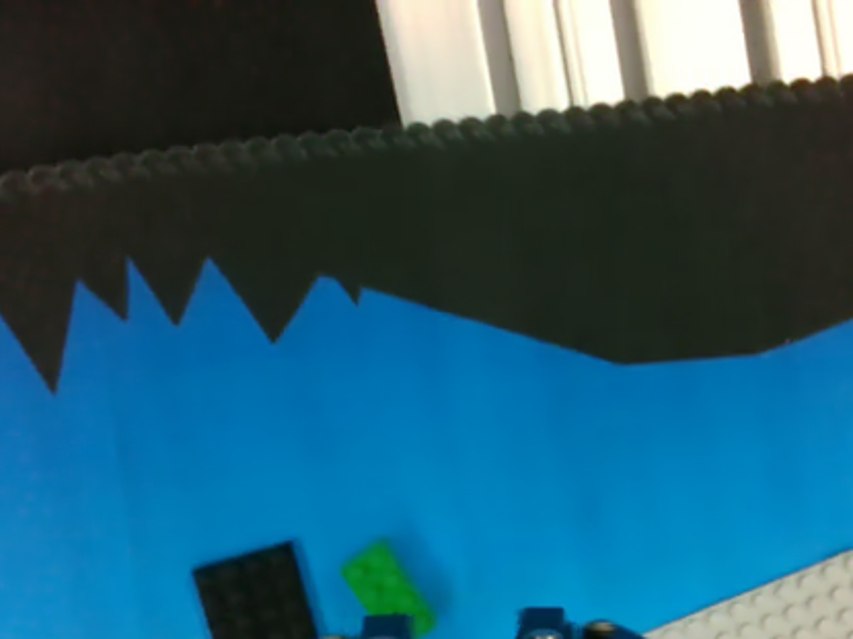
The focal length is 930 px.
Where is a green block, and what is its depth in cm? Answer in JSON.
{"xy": [385, 588], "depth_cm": 29.4}
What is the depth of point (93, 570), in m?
0.30
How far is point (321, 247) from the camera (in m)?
0.29
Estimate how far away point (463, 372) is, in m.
0.30
